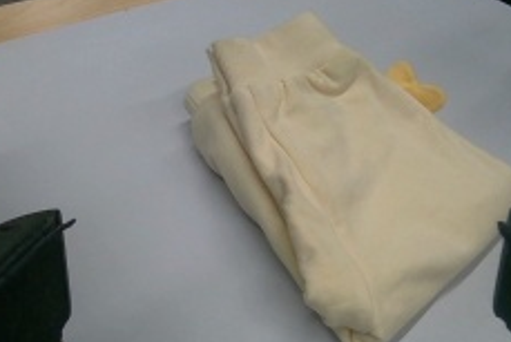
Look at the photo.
Please work out how wide the cream garment located at 375,197 is.
Answer:
approx. 18.5 cm
